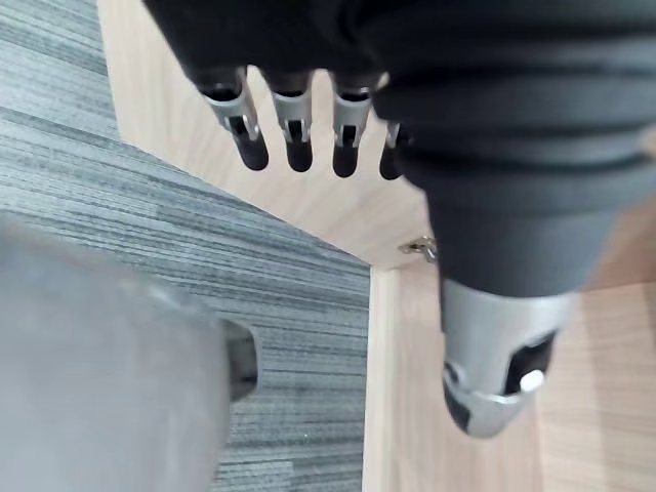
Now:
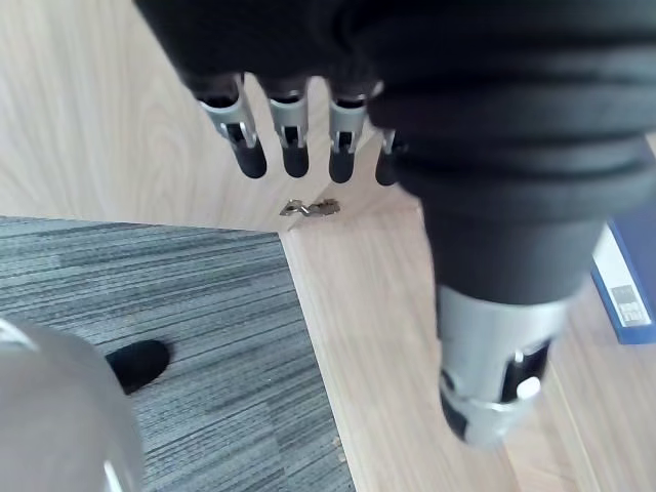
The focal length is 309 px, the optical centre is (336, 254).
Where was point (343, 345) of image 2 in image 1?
[407, 432]
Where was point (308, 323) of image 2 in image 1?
[369, 383]
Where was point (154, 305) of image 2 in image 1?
[224, 295]
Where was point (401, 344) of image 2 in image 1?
[471, 459]
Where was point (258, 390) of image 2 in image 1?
[290, 442]
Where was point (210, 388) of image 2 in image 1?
[240, 417]
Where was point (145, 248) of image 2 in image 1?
[239, 231]
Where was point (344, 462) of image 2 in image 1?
out of view
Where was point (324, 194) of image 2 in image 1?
hidden
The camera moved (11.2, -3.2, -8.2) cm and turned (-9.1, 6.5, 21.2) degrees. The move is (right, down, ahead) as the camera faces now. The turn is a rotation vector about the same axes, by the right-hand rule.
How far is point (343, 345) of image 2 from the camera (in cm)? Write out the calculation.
Same point in image 1: (407, 432)
Lens distortion: small
Corrected for the turn = (407, 432) rotated by (9.1, -6.5, -21.2) degrees = (413, 342)
Disparity in x = 413 - 343 = 70 px
Pixels from centre = 413 - 336 = 77 px
Depth = (focal length * move right - pixels from centre * move ahead) / disparity = (309 * 11.2 - 77 * (-8.2)) / 70 = (3460.8 - (-631.4)) / 70 = 4092.2 / 70 = 58.5 cm
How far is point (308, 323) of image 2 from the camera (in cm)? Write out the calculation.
Same point in image 1: (369, 383)
Lens distortion: small
Corrected for the turn = (369, 383) rotated by (9.1, -6.5, -21.2) degrees = (367, 315)
Disparity in x = 367 - 308 = 59 px
Pixels from centre = 367 - 336 = 31 px
Depth = (focal length * move right - pixels from centre * move ahead) / disparity = (309 * 11.2 - 31 * (-8.2)) / 59 = (3460.8 - (-254.2)) / 59 = 3715 / 59 = 63.0 cm
